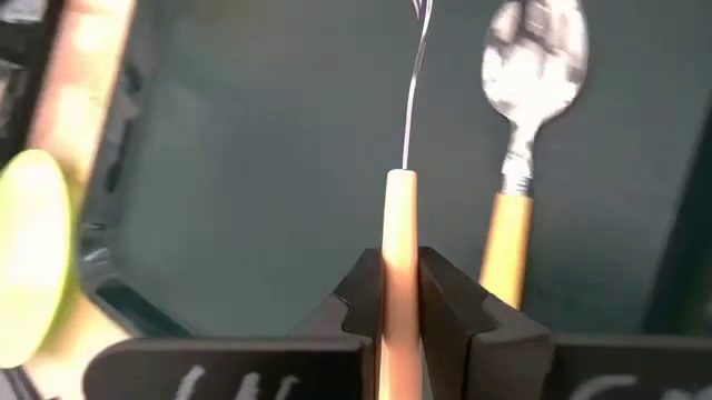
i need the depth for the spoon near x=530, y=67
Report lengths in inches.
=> 6.2
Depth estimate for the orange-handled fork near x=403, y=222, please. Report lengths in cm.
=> 9.8
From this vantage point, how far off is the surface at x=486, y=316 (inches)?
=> 2.5
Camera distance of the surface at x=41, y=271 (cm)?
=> 37.6
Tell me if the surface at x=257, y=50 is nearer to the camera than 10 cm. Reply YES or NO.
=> NO
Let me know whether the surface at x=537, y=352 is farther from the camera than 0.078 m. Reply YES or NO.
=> NO
